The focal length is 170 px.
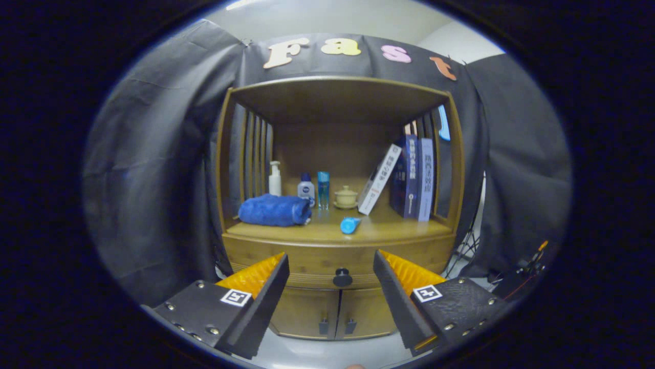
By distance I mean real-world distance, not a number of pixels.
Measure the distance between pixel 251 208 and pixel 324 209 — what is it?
0.255 meters

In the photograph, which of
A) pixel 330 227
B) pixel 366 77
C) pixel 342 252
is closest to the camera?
pixel 342 252

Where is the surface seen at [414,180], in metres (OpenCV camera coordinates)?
(0.234, -0.034, 0.426)

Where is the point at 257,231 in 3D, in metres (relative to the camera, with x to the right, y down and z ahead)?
(-0.163, 0.103, 0.338)

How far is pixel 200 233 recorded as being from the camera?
56.6 centimetres

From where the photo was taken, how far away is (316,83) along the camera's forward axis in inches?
11.77

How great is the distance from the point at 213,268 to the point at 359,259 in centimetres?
73.4

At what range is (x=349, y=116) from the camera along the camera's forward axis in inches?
20.83

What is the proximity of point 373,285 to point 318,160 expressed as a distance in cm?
52.7

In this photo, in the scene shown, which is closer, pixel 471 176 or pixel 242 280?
pixel 242 280

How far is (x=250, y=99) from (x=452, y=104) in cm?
51.5

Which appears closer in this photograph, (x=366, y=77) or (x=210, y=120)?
(x=210, y=120)

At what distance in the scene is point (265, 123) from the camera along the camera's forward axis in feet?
1.719

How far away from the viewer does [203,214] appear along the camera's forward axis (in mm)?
594

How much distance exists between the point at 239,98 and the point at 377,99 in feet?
1.195

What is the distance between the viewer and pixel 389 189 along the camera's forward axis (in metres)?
0.620

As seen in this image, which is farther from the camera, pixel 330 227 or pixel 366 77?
pixel 366 77

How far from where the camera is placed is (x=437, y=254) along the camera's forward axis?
12.31 inches

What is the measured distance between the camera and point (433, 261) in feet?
1.031

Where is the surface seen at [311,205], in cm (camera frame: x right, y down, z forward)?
(-6.8, 6.0, 59.8)

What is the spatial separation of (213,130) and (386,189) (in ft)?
2.747

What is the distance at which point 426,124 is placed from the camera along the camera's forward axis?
42.5cm

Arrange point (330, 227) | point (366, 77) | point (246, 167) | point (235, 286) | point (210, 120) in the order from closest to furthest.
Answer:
1. point (235, 286)
2. point (330, 227)
3. point (246, 167)
4. point (210, 120)
5. point (366, 77)
